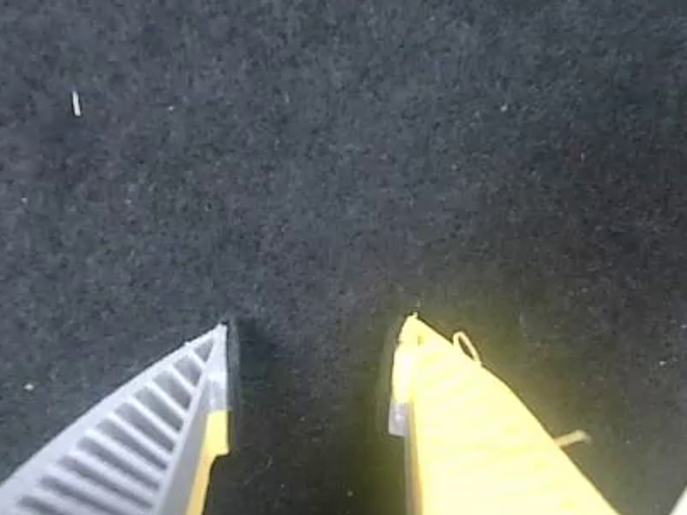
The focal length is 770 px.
Operator: Say the depth of pixel (646, 348).
Robot: 13.9 cm
Operator: how far between pixel (646, 348) and pixel (479, 277)
Robot: 3.4 cm
Operator: How far are pixel (607, 474) and pixel (290, 273) from each other?
Robot: 6.8 cm
Operator: What is the true 3D distance from pixel (251, 387) to pixel (215, 212)?
Robot: 3.0 cm
